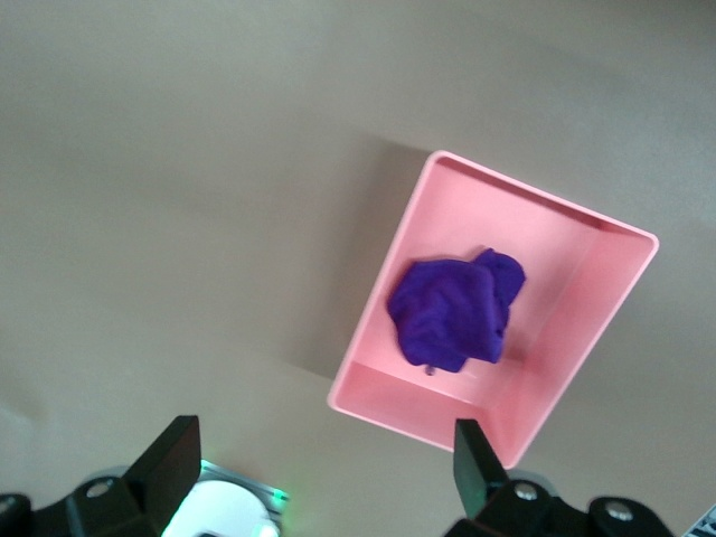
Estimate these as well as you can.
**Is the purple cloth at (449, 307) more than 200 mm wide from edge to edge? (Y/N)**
N

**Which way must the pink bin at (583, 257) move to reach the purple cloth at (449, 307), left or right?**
left

